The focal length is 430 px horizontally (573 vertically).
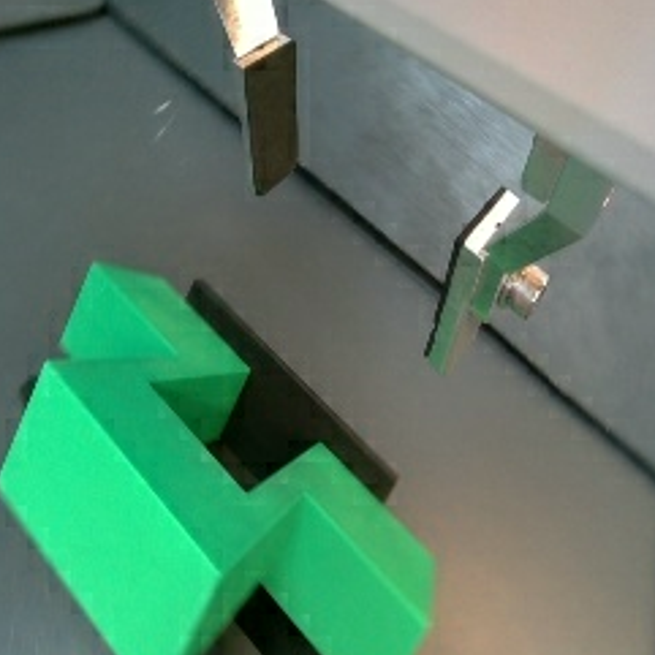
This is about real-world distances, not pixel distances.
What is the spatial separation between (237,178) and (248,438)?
17.7 centimetres

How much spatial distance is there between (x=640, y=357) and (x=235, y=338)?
0.257 m

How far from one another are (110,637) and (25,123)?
0.977 ft

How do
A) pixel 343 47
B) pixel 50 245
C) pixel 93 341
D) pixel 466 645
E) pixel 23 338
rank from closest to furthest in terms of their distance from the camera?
pixel 93 341 < pixel 466 645 < pixel 23 338 < pixel 50 245 < pixel 343 47

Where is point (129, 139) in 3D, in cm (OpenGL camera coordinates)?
(-14.7, 10.4, -31.3)

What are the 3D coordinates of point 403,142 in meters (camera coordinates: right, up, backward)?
(0.057, 0.104, -0.320)

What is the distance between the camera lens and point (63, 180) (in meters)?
0.274

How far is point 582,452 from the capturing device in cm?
26.9

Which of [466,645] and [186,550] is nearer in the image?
[186,550]

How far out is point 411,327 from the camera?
0.942 feet

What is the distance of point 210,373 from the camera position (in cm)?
16.6

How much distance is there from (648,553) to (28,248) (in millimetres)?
377

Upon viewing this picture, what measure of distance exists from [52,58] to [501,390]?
0.392 m

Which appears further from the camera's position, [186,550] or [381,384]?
[381,384]

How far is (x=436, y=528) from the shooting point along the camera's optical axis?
215mm

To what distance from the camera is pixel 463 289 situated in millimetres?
113

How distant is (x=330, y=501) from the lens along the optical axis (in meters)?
0.150

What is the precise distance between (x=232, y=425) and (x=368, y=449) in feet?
0.213

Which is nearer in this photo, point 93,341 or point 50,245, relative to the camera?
point 93,341

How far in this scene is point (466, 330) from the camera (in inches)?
4.92

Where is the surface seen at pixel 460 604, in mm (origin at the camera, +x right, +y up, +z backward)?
(63, -98, -198)

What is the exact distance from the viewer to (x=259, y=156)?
0.152m

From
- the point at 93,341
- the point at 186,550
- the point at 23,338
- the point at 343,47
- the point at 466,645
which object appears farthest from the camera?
the point at 343,47
